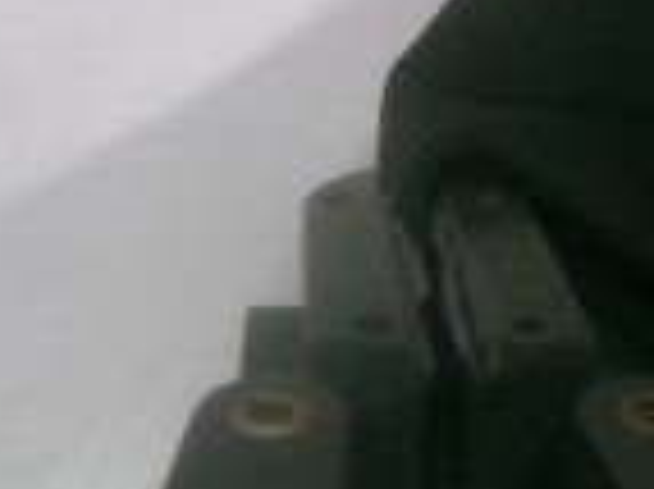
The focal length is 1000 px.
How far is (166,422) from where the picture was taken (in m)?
0.135

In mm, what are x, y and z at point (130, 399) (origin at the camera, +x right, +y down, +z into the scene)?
(-27, 21, 135)

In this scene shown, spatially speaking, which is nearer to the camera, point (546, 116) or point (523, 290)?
point (523, 290)

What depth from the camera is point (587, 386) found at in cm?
7.9

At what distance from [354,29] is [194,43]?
0.028 metres

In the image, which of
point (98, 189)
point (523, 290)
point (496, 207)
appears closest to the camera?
point (523, 290)

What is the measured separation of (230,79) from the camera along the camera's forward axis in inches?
6.22

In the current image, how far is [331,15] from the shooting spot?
168mm

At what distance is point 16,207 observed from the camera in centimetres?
14.1

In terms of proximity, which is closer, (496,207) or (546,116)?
(496,207)

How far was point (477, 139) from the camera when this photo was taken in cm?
13.9

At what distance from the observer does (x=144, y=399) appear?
0.135 m

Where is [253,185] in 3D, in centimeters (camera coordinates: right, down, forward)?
(-1.1, -0.9, 15.2)

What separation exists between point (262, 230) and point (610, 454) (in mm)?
87

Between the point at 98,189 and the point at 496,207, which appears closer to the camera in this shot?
the point at 496,207

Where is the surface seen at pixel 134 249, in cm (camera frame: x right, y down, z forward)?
(-2.8, 0.1, 14.3)

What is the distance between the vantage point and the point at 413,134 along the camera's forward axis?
0.145m

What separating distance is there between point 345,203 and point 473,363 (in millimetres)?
34

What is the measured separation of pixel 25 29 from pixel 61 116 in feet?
0.053

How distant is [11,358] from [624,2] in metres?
0.123

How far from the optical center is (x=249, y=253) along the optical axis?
14.8cm

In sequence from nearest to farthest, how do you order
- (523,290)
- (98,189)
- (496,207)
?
1. (523,290)
2. (496,207)
3. (98,189)

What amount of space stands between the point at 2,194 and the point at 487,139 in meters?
0.069
